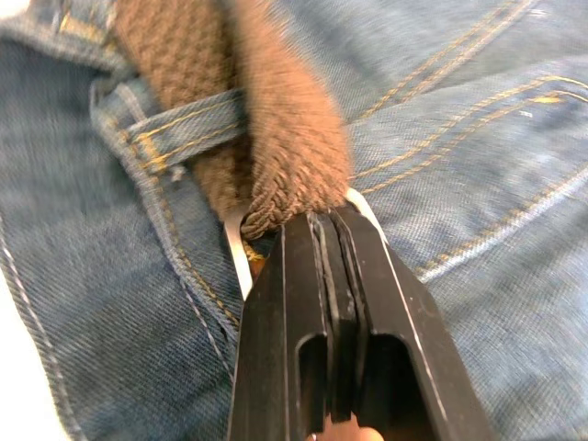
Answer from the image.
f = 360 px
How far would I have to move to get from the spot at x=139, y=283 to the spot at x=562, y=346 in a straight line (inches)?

4.4 inches or so.

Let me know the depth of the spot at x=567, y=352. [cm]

9.3 centimetres, roughly.

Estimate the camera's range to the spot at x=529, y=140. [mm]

About 129 millimetres from the camera.

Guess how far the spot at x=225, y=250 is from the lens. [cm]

About 10.3 centimetres from the camera.

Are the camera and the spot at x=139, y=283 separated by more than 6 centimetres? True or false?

True.

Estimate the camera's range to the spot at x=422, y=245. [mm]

Looks like 104 millimetres.

